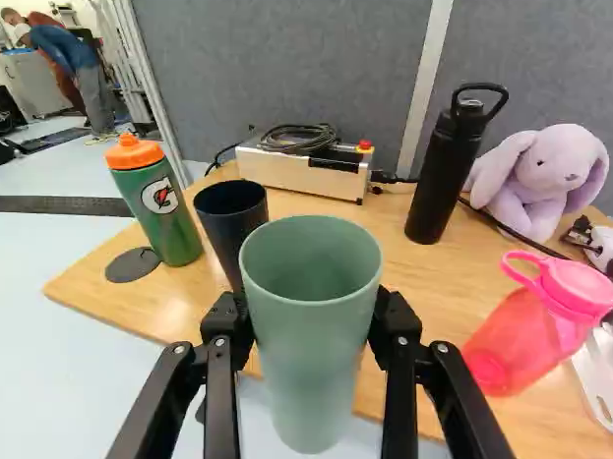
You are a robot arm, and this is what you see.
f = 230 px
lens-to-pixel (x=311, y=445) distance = 0.16 m.
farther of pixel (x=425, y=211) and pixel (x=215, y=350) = Pixel (x=425, y=211).
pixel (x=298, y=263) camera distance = 0.16 m.
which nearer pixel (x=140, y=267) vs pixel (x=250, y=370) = Pixel (x=250, y=370).
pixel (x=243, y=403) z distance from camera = 0.75 m.
